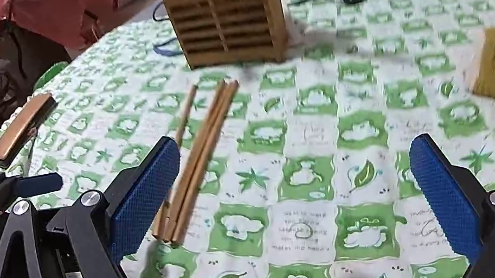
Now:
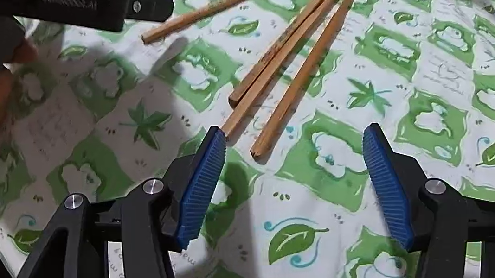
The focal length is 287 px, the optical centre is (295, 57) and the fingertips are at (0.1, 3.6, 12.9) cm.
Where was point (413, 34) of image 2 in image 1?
[280, 115]
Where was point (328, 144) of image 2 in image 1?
[232, 221]
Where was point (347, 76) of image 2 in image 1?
[235, 171]
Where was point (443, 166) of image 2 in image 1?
[319, 204]
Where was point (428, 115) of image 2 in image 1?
[299, 173]
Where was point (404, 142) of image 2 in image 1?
[284, 200]
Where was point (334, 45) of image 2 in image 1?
[222, 152]
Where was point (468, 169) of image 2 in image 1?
[343, 197]
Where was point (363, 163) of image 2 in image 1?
[259, 224]
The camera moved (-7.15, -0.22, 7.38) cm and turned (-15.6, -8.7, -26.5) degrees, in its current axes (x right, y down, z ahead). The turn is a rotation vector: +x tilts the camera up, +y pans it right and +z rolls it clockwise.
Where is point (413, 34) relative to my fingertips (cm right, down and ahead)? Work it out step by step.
In image 1: (280, 115)
Lens distortion: too large to triangulate
Estimated depth ≈ 21.0 cm
Right of the camera ≈ 9.2 cm
Down from the camera ≈ -1.8 cm
From the fingertips = (right, down, depth) - fingertips = (9.2, -1.8, 21.0) - (0.1, 3.6, 12.9) = (9.1, -5.4, 8.1) cm
Between the fingers? no
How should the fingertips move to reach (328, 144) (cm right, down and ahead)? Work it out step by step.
In image 1: (232, 221)
Lens distortion: too large to triangulate
Estimated depth ≈ 14.1 cm
Right of the camera = (x - centre x) × depth / focal length = (328 - 295) × 14.1 / 287 = 1.6 cm
Down from the camera = (y - centre y) × depth / focal length = (144 - 57) × 14.1 / 287 = 4.3 cm
From the fingertips = (right, down, depth) - fingertips = (1.6, 4.3, 14.1) - (0.1, 3.6, 12.9) = (1.5, 0.7, 1.2) cm
Between the fingers? maybe
